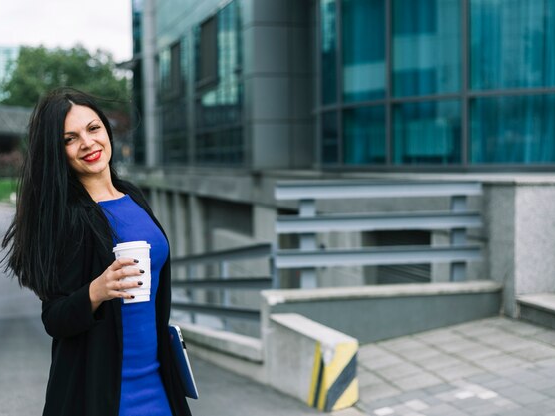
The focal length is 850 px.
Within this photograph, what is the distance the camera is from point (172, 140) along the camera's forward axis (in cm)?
2685

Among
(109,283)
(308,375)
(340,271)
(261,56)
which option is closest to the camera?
(109,283)

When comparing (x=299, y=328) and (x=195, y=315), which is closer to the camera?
(x=299, y=328)

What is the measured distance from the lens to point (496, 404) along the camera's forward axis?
5.66m

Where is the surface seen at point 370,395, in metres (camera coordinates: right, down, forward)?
(0.70, 1.41, 6.32)

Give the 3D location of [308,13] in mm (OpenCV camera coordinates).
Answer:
(628, -3886, 16868)

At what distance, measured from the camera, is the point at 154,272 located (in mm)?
2897

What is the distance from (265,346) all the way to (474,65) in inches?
177

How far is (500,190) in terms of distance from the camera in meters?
7.76

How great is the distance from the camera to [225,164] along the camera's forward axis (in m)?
20.0

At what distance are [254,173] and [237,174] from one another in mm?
2454

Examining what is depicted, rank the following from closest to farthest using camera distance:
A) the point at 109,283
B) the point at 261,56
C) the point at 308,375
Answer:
the point at 109,283 < the point at 308,375 < the point at 261,56

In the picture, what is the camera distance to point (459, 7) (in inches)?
394

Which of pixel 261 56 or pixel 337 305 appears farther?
pixel 261 56

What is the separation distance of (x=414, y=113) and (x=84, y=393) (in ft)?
28.2

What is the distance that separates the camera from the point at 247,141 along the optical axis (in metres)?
17.7

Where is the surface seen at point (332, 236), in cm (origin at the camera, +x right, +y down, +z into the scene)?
(77, 40, 1177)

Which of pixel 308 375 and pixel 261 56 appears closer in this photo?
pixel 308 375

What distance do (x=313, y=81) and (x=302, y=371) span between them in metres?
10.8

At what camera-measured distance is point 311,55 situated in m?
16.8

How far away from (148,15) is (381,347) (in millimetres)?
26326

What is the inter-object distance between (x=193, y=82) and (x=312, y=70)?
7.51 m

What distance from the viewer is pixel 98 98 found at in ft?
10.0
